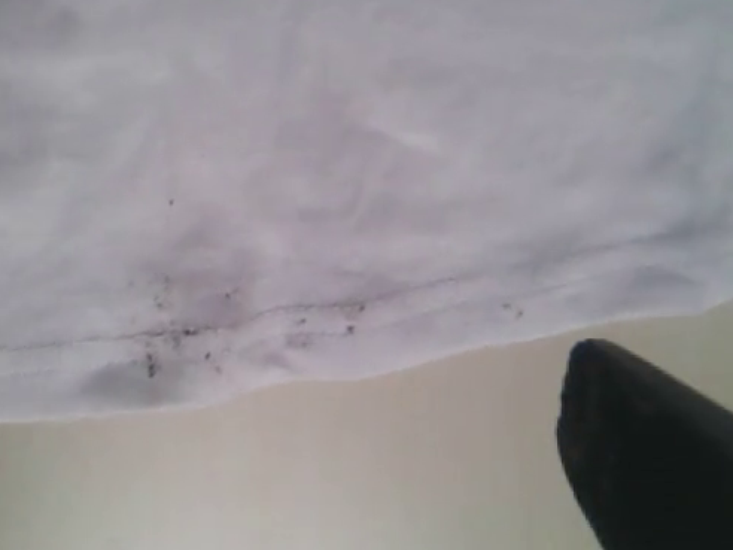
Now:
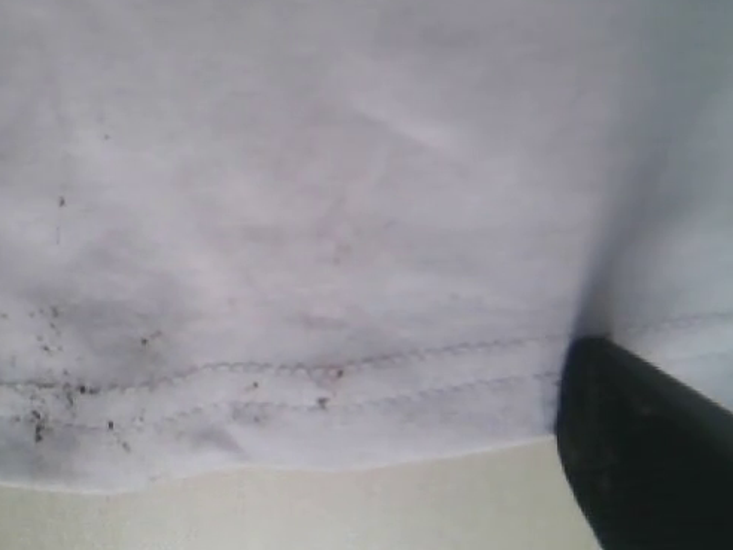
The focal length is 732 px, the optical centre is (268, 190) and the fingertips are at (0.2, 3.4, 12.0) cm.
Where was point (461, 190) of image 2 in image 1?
[440, 176]
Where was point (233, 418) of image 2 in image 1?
[287, 345]
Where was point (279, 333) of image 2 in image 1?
[319, 283]
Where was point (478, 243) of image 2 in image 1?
[452, 211]
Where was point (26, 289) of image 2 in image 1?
[145, 265]
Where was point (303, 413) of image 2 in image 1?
[337, 338]
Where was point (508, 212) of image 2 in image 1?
[472, 188]
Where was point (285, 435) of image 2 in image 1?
[324, 354]
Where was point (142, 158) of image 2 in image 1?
[224, 169]
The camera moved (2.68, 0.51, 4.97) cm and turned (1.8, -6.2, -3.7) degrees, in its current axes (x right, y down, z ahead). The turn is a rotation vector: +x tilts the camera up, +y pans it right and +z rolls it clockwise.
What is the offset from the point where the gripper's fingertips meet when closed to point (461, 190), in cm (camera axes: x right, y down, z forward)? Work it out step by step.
Match in image 1: (440, 176)
Lens distortion: small
Without the rotation = (440, 176) rotated by (-1.8, 6.2, 3.7) degrees = (526, 213)
Parallax in x = 526 - 461 = 65 px
Pixels from centre = 526 - 268 = 258 px
Depth = (focal length * move right - pixels from centre * move ahead) / parallax = (732 * 2.68 - 258 * 4.97) / 65 = (1961.76 - 1282.26) / 65 = 679.5 / 65 = 10.5 cm
Right of the camera = (x - centre x) * depth / focal length = (461 - 268) * 10.5 / 732 = 2.8 cm
Down from the camera = (y - centre y) * depth / focal length = (190 - 190) * 10.5 / 732 = 0.0 cm
From the fingertips = (right, down, depth) - fingertips = (2.8, 0.0, 10.5) - (0.2, 3.4, 12.0) = (2.6, -3.4, -1.5) cm
Between the fingers? no
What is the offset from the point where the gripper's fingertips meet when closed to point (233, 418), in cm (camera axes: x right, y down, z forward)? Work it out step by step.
Match in image 1: (287, 345)
Lens distortion: small
Without the rotation = (287, 345) rotated by (-1.8, 6.2, 3.7) degrees = (356, 374)
Parallax in x = 356 - 233 = 123 px
Pixels from centre = 356 - 268 = 88 px
Depth = (focal length * move right - pixels from centre * move ahead) / parallax = (732 * 2.68 - 88 * 4.97) / 123 = (1961.76 - 437.36) / 123 = 1524.4 / 123 = 12.4 cm
Right of the camera = (x - centre x) * depth / focal length = (233 - 268) * 12.4 / 732 = -0.6 cm
Down from the camera = (y - centre y) * depth / focal length = (418 - 190) * 12.4 / 732 = 3.9 cm
From the fingertips = (right, down, depth) - fingertips = (-0.6, 3.9, 12.4) - (0.2, 3.4, 12.0) = (-0.8, 0.5, 0.4) cm
Between the fingers? yes
